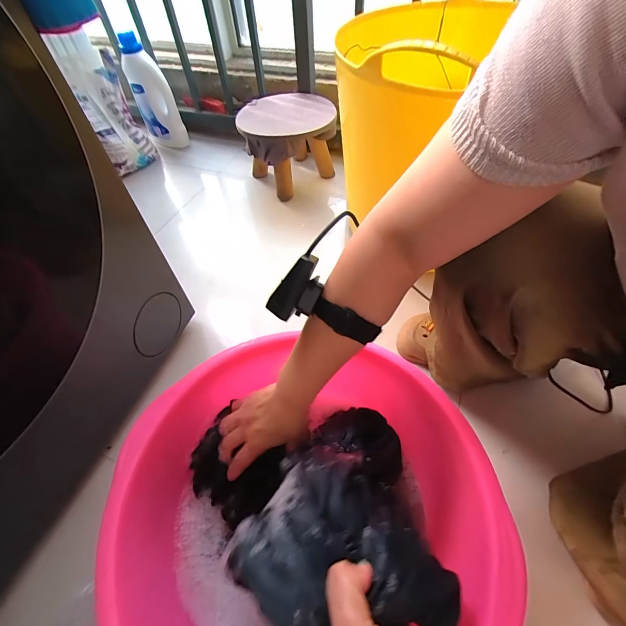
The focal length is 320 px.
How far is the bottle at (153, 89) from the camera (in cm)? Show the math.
Edges: (126, 30), (174, 148)
Real span: about 40.6 cm
Span in the image = sqrt((174 - 126)^2 + (148 - 30)^2) = 127 px
Depth = focal length * real span / span in the image = 320 * 40.6 / 127 = 102.3 cm
